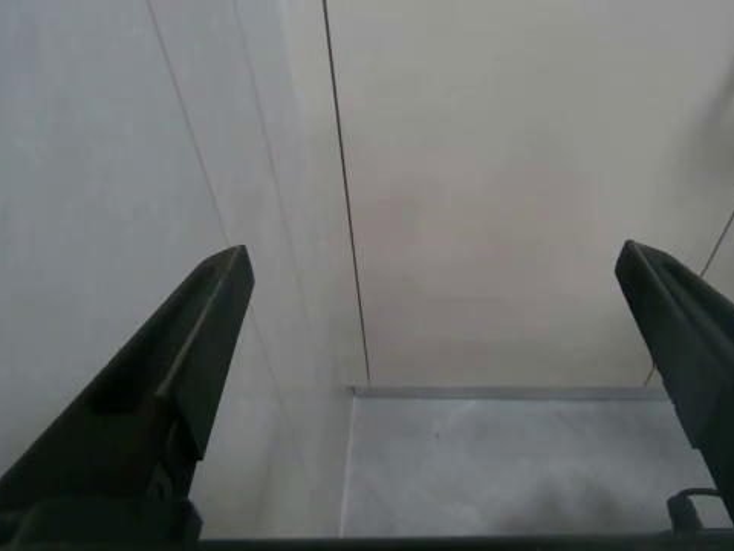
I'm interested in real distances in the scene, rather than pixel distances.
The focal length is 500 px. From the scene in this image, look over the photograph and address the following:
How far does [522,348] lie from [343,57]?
0.43m

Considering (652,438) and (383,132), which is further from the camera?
(652,438)

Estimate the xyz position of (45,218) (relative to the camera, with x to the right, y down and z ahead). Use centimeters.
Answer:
(-9.2, -1.6, 14.9)

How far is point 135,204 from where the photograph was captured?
0.20m

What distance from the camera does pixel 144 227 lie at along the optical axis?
201 mm

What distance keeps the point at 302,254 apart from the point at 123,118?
285 millimetres

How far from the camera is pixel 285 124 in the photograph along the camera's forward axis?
410 mm

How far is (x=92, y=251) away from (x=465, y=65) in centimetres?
34.1

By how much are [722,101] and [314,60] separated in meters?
0.35

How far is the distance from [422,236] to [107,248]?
1.302ft

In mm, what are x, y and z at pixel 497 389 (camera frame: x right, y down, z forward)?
(201, 175, 759)

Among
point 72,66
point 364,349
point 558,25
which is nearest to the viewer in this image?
point 72,66

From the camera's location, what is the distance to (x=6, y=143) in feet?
0.45

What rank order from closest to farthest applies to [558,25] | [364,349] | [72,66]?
[72,66]
[558,25]
[364,349]

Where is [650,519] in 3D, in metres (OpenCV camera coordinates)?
(0.379, 0.326, 0.638)

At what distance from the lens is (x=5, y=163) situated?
13.6cm

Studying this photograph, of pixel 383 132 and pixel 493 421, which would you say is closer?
pixel 383 132

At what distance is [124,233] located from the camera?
187 mm

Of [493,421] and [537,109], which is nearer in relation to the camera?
[537,109]

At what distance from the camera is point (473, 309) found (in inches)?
24.13

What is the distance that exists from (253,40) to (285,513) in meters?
0.35

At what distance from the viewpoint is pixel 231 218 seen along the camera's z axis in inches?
11.42

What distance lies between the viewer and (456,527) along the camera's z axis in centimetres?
65.5
